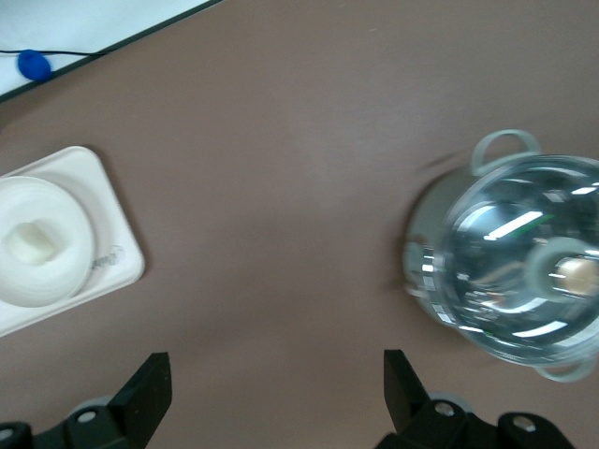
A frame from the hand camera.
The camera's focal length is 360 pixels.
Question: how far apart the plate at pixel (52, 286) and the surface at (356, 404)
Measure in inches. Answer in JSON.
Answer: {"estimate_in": 20.0}

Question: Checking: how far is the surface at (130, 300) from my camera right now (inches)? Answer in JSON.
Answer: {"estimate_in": 22.1}

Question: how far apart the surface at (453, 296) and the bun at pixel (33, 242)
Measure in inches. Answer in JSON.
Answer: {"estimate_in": 23.9}

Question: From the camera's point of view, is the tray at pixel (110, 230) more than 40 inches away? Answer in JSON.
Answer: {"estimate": false}

